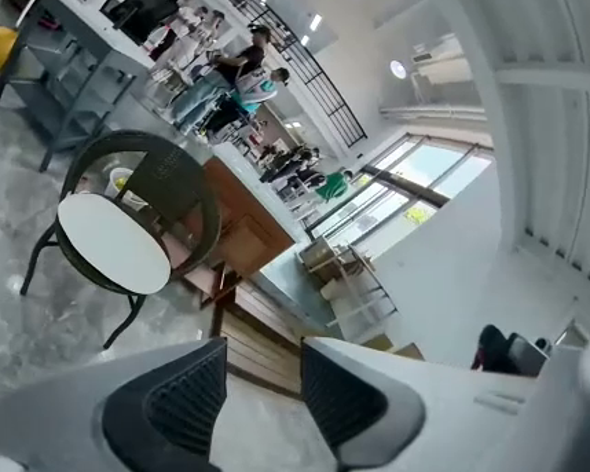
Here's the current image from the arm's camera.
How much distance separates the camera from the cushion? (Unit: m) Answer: 0.49
